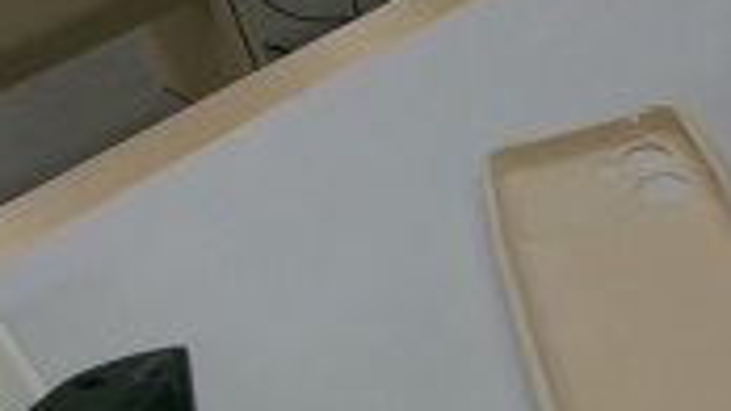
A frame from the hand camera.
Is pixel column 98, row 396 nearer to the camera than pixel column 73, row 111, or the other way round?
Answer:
Pixel column 98, row 396.
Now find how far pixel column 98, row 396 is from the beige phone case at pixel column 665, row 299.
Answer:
22.0 cm.
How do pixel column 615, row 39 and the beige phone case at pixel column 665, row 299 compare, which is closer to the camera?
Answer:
The beige phone case at pixel column 665, row 299.
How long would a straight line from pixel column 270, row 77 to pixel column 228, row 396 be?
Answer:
28.8 cm.
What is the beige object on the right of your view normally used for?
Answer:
It is used to protect a phone from knocks and scratches.
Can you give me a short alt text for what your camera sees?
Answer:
Empty phone case on a pale tabletop
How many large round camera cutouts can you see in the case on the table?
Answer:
Two
